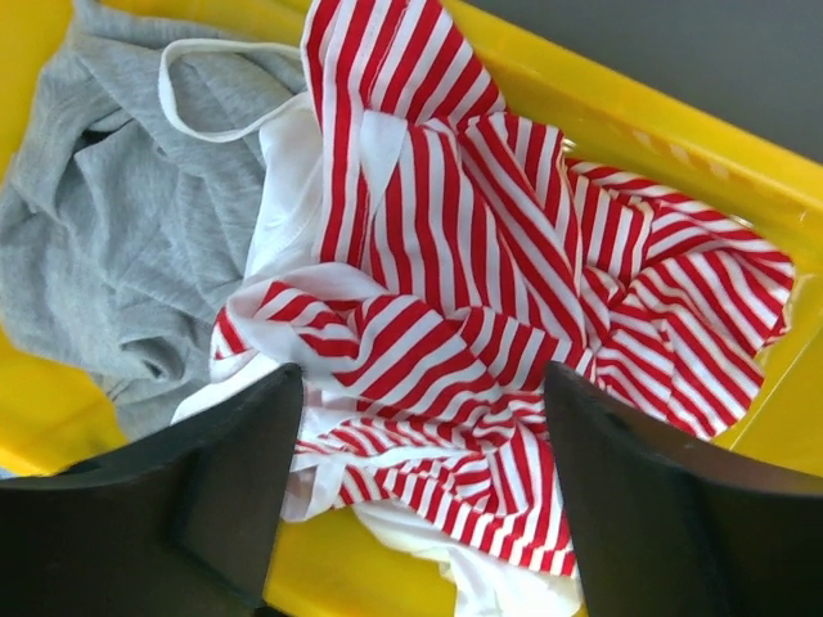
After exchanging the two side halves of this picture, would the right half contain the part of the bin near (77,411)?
yes

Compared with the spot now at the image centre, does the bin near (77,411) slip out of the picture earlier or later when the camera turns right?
earlier

